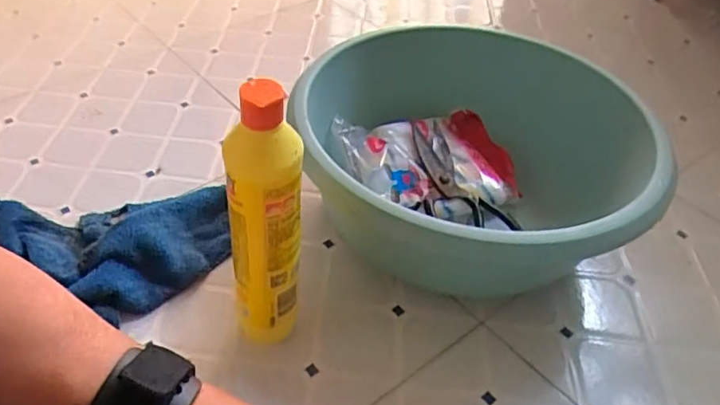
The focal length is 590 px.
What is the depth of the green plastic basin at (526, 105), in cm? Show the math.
Edges: (304, 160), (676, 163)
Physical size ≈ 35.9 cm
Size in pixels = √((676 - 304)² + (163 - 160)²) = 372 px
Depth = focal length × physical size / size in pixels = 590 × 35.9 / 372 = 56.9 cm
